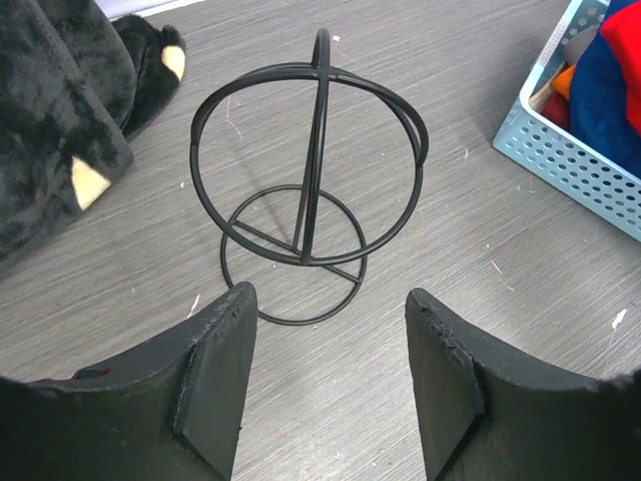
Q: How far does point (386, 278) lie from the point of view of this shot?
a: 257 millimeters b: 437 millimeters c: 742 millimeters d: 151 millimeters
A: b
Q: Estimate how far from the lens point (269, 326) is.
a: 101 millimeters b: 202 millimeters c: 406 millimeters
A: c
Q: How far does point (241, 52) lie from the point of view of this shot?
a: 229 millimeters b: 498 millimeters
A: b
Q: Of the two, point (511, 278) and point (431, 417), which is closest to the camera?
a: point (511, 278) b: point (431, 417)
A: b
